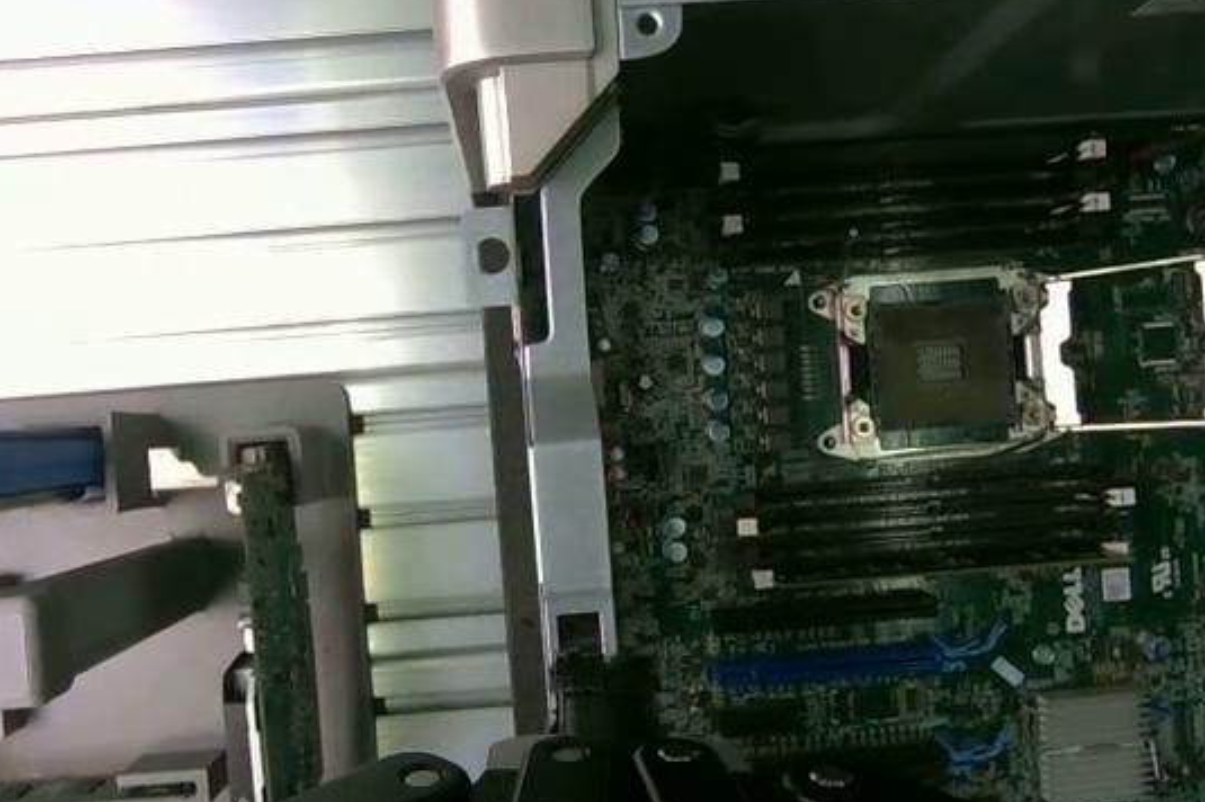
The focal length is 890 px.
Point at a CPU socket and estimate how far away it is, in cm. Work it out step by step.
Position in the image: (940, 357)
Endpoints: (839, 370), (1039, 354)
Size in the image = sqrt((1039 - 839)^2 + (370 - 354)^2) = 201 px
Physical size ≈ 8.0 cm
Distance = focal length * physical size / size in the image = 890 * 8.0 / 201 = 35.4 cm
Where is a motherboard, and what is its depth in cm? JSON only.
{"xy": [940, 435], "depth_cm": 35.4}
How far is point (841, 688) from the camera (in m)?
0.356
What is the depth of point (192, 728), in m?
0.366
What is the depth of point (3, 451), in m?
0.271
